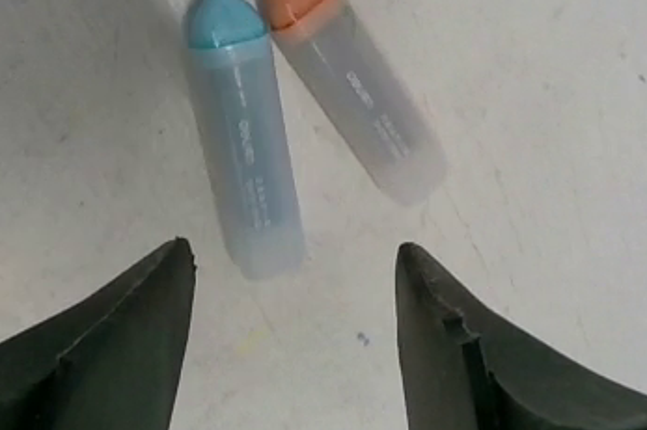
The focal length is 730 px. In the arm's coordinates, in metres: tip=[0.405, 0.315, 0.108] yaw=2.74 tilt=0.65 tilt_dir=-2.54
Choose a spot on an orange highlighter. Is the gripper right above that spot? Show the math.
Orange highlighter: at (319, 36)
Going straight down, the gripper lands at: (197, 144)
Gap right in the picture ≈ 0.033 m
Gap up in the picture ≈ 0.033 m
Picture right, in the arm's axes = (cos(yaw), sin(yaw)) = (cos(2.74), sin(2.74)) = (-0.920, 0.391)
Picture up, in the arm's axes = (-sin(yaw), cos(yaw)) = (-0.391, -0.920)
Move = gap right × picture right + gap up × picture up = 0.033 × (-0.920, 0.391) + 0.033 × (-0.391, -0.920) = (-0.043, -0.017) m
New position = tip + move = (0.405, 0.315) + (-0.043, -0.017) = (0.362, 0.298) m
Length of the move = √((-0.043)² + (-0.017)²) = 0.046 m
Lined up (within 0.02 m)? 0.046 ≥ 0.02, so no
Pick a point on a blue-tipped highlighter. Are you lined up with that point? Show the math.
Blue-tipped highlighter: at (234, 79)
Going straight down, the gripper lands at: (197, 144)
Gap right in the picture ≈ 0.008 m
Gap up in the picture ≈ 0.023 m
Picture right, in the arm's axes = (cos(yaw), sin(yaw)) = (cos(2.74), sin(2.74)) = (-0.920, 0.391)
Picture up, in the arm's axes = (-sin(yaw), cos(yaw)) = (-0.391, -0.920)
Move = gap right × picture right + gap up × picture up = 0.008 × (-0.920, 0.391) + 0.023 × (-0.391, -0.920) = (-0.016, -0.018) m
New position = tip + move = (0.405, 0.315) + (-0.016, -0.018) = (0.389, 0.297) m
Length of the move = √((-0.016)² + (-0.018)²) = 0.024 m
Lined up (within 0.02 m)? 0.024 ≥ 0.02, so no
